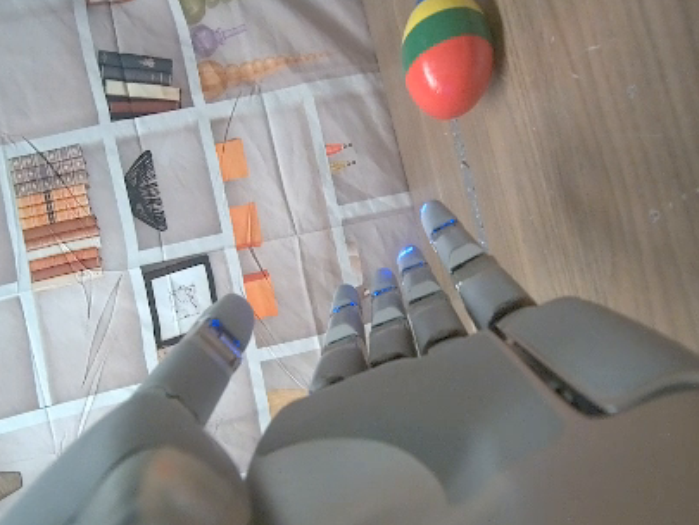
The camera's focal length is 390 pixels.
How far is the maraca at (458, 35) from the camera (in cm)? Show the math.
Physical size: about 5.1 cm
Endpoints: (403, 35), (491, 35)
Apparent size = 491 - 403 = 88 px
Depth = focal length * physical size / apparent size = 390 * 5.1 / 88 = 22.6 cm
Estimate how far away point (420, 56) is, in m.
0.23
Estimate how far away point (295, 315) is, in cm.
56.8
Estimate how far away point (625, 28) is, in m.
0.14
